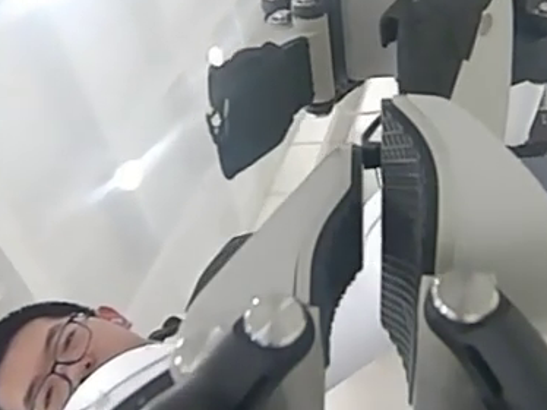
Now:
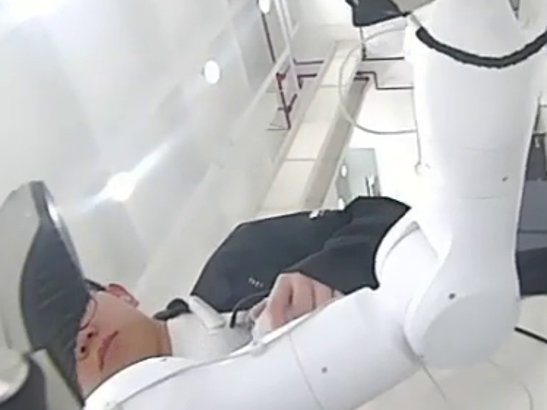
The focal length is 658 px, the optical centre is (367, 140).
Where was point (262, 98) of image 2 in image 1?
hidden
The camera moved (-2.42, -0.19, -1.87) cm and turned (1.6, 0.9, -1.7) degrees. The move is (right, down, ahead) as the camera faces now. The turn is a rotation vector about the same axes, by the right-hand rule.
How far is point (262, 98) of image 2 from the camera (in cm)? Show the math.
Same point in image 1: hidden, so can't triangulate
Estimated depth ~ 635.1 cm
